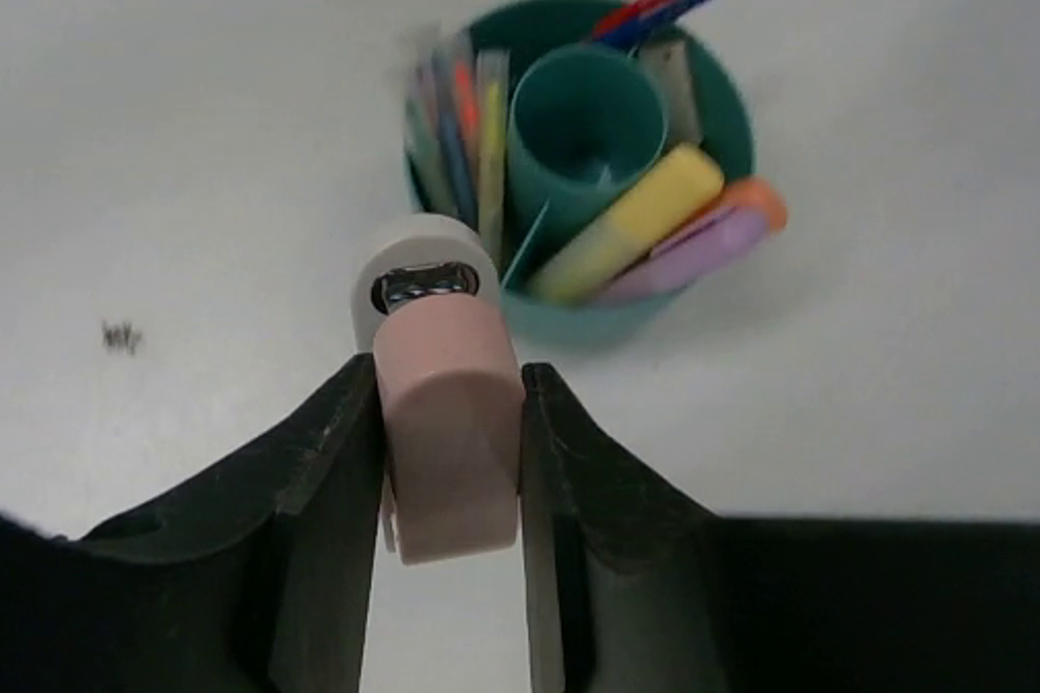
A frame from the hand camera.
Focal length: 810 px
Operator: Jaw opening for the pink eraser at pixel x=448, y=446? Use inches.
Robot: Best guess: 0.8 in.
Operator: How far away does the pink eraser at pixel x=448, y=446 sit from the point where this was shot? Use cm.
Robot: Depth: 12.1 cm.
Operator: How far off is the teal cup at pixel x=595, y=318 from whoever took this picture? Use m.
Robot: Maybe 0.333 m.
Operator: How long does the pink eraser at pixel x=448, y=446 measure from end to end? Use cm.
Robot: around 5.8 cm
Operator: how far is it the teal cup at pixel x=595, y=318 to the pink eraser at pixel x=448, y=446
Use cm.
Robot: 21.8 cm or so.
